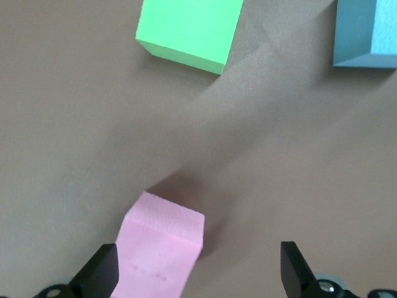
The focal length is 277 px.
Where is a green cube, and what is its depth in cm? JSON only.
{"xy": [191, 17], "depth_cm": 17.3}
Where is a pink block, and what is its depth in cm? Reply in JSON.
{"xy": [161, 256], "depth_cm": 20.0}
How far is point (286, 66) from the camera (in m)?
0.239
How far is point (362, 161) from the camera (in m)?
0.253
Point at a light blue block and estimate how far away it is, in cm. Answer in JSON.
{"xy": [387, 20], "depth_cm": 18.0}
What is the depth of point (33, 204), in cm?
25.1
